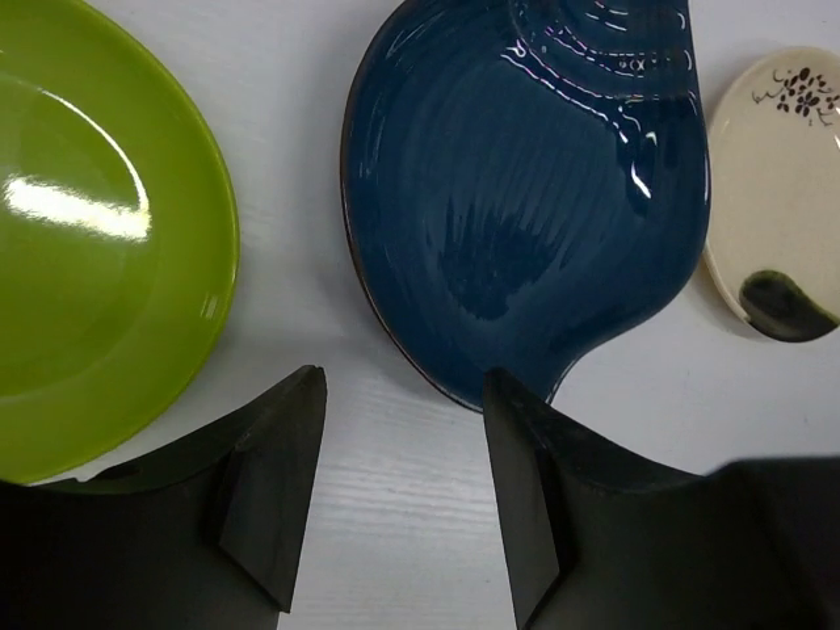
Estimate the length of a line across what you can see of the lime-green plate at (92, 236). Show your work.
Physical span ≈ 12.6 cm
Edges: (120, 28), (120, 444)
Apparent span = 444 − 28 = 416 px
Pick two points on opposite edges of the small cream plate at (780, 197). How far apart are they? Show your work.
Physical span ≈ 14.2 cm
Edges: (771, 54), (771, 337)
Apparent span = 337 − 54 = 283 px
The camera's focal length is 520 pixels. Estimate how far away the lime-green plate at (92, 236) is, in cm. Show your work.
Depth = focal length × physical span ÷ apparent span = 520 × 12.6 ÷ 416 = 15.8 cm
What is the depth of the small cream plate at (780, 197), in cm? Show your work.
Depth = focal length × physical span ÷ apparent span = 520 × 14.2 ÷ 283 = 26.1 cm
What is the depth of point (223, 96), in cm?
17.8
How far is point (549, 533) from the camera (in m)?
0.08
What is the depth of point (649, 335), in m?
0.25
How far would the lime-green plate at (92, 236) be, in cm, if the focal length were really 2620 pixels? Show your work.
Depth = focal length × physical span ÷ apparent span = 2620 × 12.6 ÷ 416 = 79.4 cm
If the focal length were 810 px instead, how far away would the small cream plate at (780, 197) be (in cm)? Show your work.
Depth = focal length × physical span ÷ apparent span = 810 × 14.2 ÷ 283 = 40.6 cm
